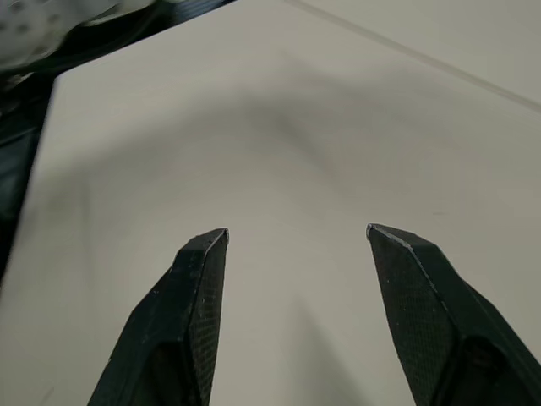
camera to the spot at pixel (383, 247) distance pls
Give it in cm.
Approx. 9.2 centimeters
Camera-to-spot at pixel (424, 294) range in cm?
Approx. 6.8 centimeters
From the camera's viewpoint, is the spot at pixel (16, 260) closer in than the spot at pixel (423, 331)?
No
